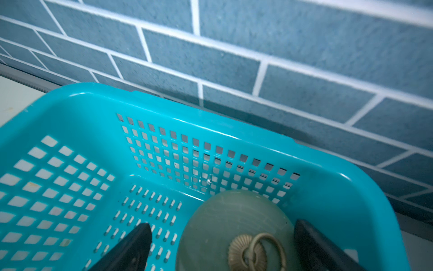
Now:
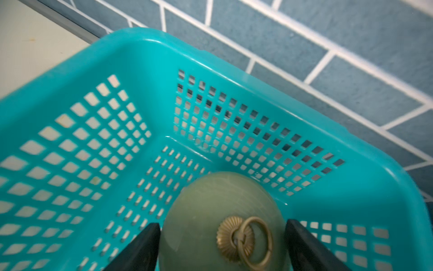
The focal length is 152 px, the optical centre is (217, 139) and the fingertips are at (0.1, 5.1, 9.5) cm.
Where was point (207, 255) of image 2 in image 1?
out of view
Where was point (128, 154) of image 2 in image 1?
[88, 204]
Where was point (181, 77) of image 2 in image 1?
[121, 120]
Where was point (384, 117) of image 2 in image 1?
[343, 114]
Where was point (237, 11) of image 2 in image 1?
[168, 44]
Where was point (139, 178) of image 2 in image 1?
[106, 225]
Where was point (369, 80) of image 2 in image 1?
[311, 81]
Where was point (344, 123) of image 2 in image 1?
[307, 127]
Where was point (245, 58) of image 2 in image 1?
[193, 83]
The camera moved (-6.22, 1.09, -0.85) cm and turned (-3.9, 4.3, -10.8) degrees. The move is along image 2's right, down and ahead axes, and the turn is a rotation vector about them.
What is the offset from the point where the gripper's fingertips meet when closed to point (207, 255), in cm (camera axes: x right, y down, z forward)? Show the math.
In image 1: out of view, so can't triangulate
Depth by eye ≈ 7.4 cm
Right of the camera ≈ -0.5 cm
Down from the camera ≈ 5.3 cm
From the fingertips = (right, down, depth) - fingertips = (-0.5, 5.3, 7.4) - (0.1, 5.1, 9.5) = (-0.6, 0.2, -2.1) cm
Would the fingertips close on that exact spot? yes
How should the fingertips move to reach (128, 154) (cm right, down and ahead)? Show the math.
In image 1: (88, 204)
Lens distortion: small
Without the rotation = (88, 204) rotated by (3.9, -4.3, 10.8) degrees = (60, 169)
Parallax in x = 60 - 128 = -68 px
Pixels from centre = 60 - 217 = -157 px
Depth = (focal length * move right - pixels from centre * move ahead) / parallax = (152 * (-6.22) - (-157) * (-0.85)) / (-68) = (-945.44 - 133.45) / (-68) = -1078.89 / (-68) = 15.9 cm
Right of the camera = (x - centre x) * depth / focal length = (128 - 217) * 15.9 / 152 = -9.3 cm
Down from the camera = (y - centre y) * depth / focal length = (154 - 139) * 15.9 / 152 = 1.6 cm
From the fingertips = (right, down, depth) - fingertips = (-9.3, 1.6, 15.9) - (0.1, 5.1, 9.5) = (-9.4, -3.5, 6.4) cm
Would the fingertips close on that exact spot? no
